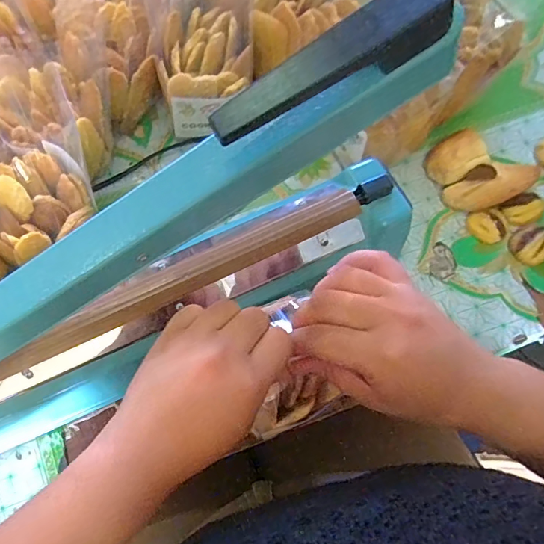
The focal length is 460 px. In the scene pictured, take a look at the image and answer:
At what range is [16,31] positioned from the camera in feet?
1.372

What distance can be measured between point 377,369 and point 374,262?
0.071 metres

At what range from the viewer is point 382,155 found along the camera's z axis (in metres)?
0.455

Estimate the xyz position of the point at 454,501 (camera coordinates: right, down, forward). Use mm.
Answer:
(85, 109, 223)

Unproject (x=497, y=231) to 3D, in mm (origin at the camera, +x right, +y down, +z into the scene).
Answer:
(198, -32, 465)

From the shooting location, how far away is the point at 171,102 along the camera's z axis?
42.4cm

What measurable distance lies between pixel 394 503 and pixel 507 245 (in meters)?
0.310

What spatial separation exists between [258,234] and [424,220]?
0.610ft

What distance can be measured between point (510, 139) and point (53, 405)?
1.620 feet

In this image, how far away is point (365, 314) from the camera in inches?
10.18

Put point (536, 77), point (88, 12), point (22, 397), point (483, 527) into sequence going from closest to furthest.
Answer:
point (483, 527) < point (22, 397) < point (88, 12) < point (536, 77)

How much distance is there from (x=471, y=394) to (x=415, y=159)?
0.294 m

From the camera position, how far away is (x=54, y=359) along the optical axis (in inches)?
12.44

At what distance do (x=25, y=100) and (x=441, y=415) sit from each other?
405mm

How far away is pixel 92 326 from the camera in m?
0.325

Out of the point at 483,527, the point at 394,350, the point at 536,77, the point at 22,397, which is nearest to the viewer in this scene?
the point at 483,527

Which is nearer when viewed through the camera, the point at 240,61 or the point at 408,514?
the point at 408,514

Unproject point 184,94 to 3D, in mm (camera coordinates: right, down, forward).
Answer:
(-79, -150, 416)

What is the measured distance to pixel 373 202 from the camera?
14.83 inches

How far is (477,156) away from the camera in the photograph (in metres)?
0.479

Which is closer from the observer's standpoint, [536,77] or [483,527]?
[483,527]

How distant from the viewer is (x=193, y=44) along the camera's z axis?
0.426 m
